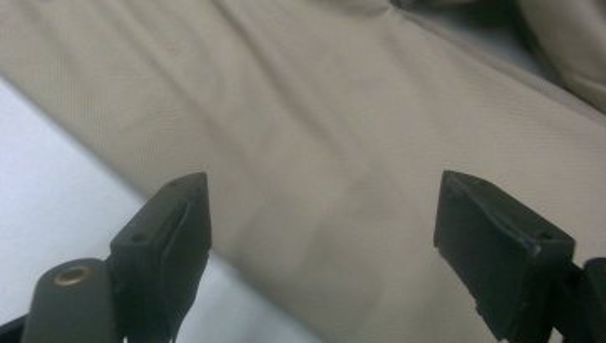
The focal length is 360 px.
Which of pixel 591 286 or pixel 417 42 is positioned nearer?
pixel 591 286

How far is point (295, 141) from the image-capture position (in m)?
0.156

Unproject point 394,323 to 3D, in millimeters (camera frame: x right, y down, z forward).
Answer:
(30, 51, 122)

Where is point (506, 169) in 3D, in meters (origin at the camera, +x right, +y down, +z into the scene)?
(0.085, -0.001, 0.156)

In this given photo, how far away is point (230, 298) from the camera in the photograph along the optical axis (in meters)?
0.121

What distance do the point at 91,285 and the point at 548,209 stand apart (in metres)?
0.159

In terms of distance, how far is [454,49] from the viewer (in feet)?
0.625

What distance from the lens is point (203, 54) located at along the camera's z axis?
0.180m

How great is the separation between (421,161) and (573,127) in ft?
0.252

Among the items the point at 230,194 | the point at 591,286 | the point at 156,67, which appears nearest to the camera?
the point at 591,286

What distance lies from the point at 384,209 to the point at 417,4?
0.134 metres

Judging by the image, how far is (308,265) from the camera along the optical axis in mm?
129

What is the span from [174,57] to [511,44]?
17.6cm

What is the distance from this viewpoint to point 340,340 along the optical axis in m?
0.119

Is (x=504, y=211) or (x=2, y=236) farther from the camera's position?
(x=2, y=236)

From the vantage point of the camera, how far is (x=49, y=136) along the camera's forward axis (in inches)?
5.88

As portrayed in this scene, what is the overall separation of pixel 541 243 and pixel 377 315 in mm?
72

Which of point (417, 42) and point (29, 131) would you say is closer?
point (29, 131)

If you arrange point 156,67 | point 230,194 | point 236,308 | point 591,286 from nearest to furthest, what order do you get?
1. point 591,286
2. point 236,308
3. point 230,194
4. point 156,67

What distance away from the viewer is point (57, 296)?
0.192 feet

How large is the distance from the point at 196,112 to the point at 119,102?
0.036 m

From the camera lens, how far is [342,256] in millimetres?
132

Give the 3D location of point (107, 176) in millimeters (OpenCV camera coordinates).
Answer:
(-78, 2, 141)
